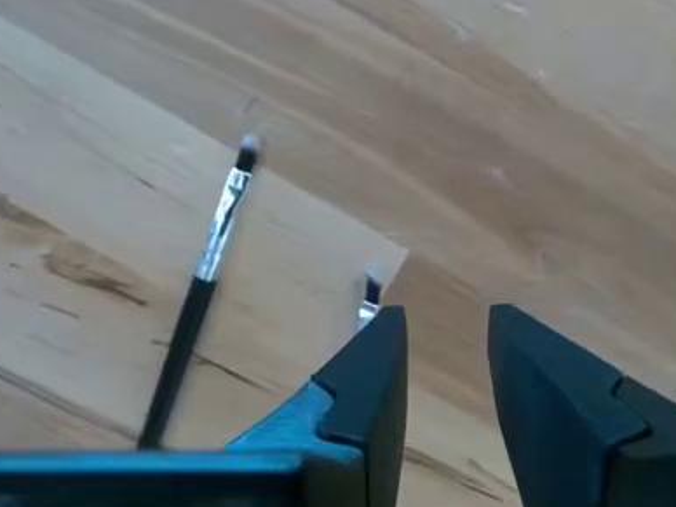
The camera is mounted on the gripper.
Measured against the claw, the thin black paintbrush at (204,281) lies left.
